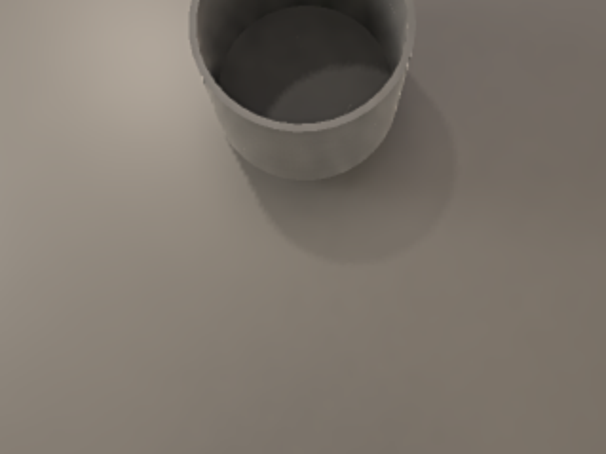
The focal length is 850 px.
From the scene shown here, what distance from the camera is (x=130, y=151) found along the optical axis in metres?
0.403

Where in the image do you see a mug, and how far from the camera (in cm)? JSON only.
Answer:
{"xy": [299, 40], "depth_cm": 40.7}

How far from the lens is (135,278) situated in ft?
1.285

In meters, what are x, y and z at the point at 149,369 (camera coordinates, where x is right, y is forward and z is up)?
(-0.070, 0.384, -0.064)

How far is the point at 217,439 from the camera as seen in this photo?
0.377m

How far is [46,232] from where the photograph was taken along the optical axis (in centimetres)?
39.7

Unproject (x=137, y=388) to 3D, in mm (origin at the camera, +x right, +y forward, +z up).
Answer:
(-75, 382, -73)

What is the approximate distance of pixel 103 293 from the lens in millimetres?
391

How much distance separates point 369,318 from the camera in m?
0.386

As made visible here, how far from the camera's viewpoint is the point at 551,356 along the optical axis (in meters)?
0.381

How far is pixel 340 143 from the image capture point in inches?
13.70
